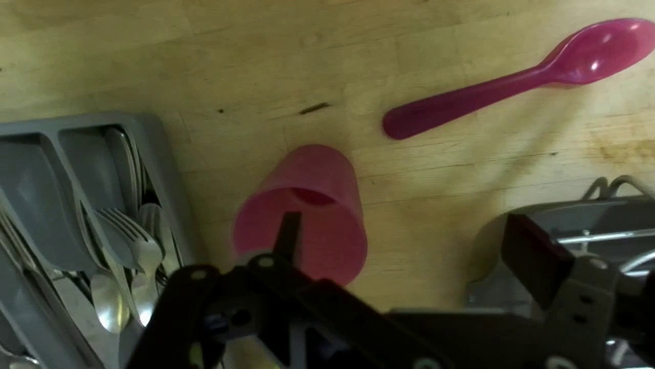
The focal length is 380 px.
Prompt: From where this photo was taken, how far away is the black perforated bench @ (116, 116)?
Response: Not found

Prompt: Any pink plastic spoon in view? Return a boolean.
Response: True

